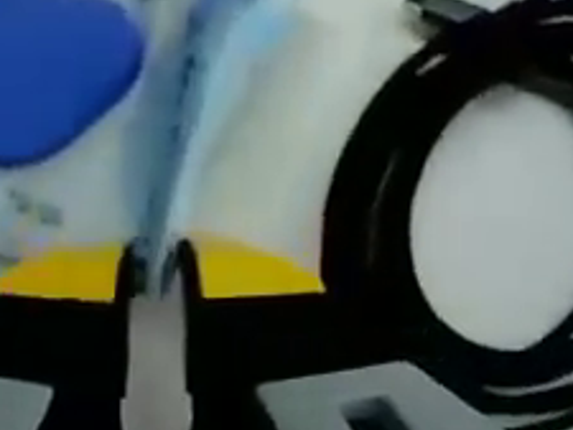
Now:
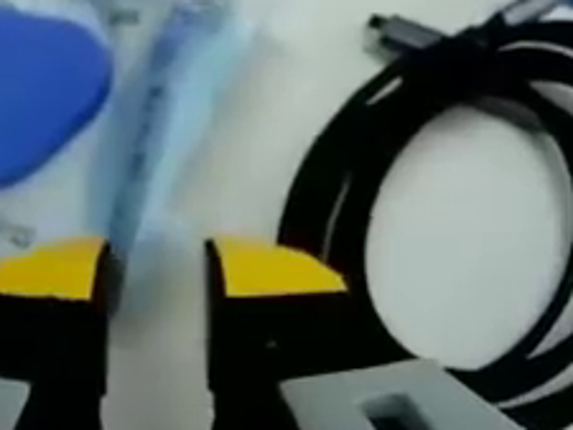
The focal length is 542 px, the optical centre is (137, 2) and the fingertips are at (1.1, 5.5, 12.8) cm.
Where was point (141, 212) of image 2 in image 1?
[177, 187]
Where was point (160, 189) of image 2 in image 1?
[197, 163]
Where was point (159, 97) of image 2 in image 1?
[194, 70]
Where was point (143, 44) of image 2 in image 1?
[177, 17]
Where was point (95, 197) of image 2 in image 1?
[129, 172]
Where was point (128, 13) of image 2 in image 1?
out of view
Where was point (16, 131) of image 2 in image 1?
[43, 107]
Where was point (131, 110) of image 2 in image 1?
[165, 84]
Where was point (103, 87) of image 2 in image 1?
[135, 61]
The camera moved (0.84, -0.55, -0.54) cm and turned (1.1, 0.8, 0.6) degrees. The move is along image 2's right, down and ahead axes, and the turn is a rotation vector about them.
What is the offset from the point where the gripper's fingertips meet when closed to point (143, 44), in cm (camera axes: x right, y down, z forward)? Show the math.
In image 1: (177, 17)
Lens distortion: small
Without the rotation = (177, 17) rotated by (-1.1, -0.8, -0.6) degrees = (170, 27)
Shift in x = 170 - 143 = 27 px
Pixels from centre = 170 - 137 = 33 px
Depth = (focal length · move right - pixels from centre · move ahead) / shift = (542 · 0.84 - 33 · (-0.54)) / 27 = (455.28 - (-17.82)) / 27 = 473.1 / 27 = 17.5 cm
Right of the camera = (x - centre x) · depth / focal length = (143 - 137) · 17.5 / 542 = 0.2 cm
Down from the camera = (y - centre y) · depth / focal length = (44 - 2) · 17.5 / 542 = 1.4 cm
Offset = (right, down, depth) - fingertips = (0.2, 1.4, 17.5) - (1.1, 5.5, 12.8) = (-0.9, -4.1, 4.7) cm
Between the fingers? no
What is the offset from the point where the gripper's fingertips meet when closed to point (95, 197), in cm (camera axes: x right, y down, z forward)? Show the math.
In image 1: (129, 172)
Lens distortion: small
Without the rotation = (129, 172) rotated by (-1.1, -0.8, -0.6) degrees = (123, 184)
Shift in x = 123 - 95 = 28 px
Pixels from centre = 123 - 137 = -14 px
Depth = (focal length · move right - pixels from centre · move ahead) / shift = (542 · 0.84 - (-14) · (-0.54)) / 28 = (455.28 - 7.56) / 28 = 447.72 / 28 = 16.0 cm
Right of the camera ≈ -1.3 cm
Down from the camera ≈ 6.1 cm
Offset = (right, down, depth) - fingertips = (-1.3, 6.1, 16.0) - (1.1, 5.5, 12.8) = (-2.4, 0.6, 3.2) cm
Between the fingers? no
